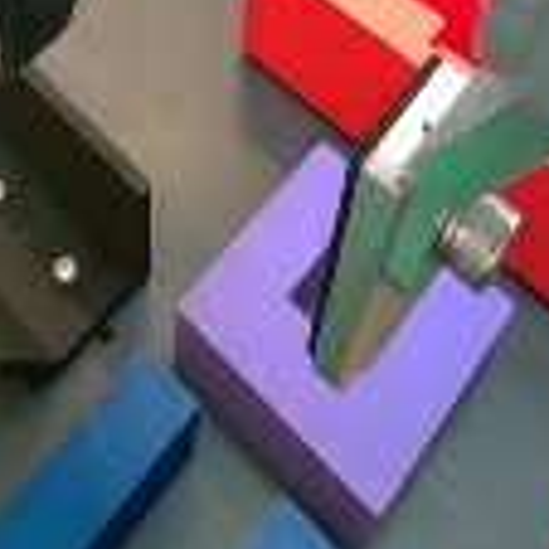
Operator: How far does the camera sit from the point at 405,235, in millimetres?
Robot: 120 mm
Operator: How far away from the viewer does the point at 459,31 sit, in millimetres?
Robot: 416 mm
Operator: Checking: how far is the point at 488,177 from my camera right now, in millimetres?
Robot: 109 mm
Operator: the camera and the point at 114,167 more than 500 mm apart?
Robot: No
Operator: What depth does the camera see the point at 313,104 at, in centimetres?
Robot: 40.8 cm
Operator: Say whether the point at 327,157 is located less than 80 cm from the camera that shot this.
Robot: Yes
